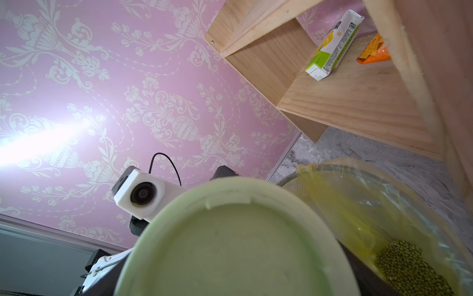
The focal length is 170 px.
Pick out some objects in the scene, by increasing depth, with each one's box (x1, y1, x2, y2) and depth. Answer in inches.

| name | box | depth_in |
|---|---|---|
| yellow plastic bag | [297, 157, 473, 296] | 9.2 |
| orange snack packet | [357, 33, 391, 64] | 10.7 |
| wooden shelf | [277, 35, 439, 158] | 10.8 |
| white green juice carton | [306, 10, 364, 81] | 14.3 |

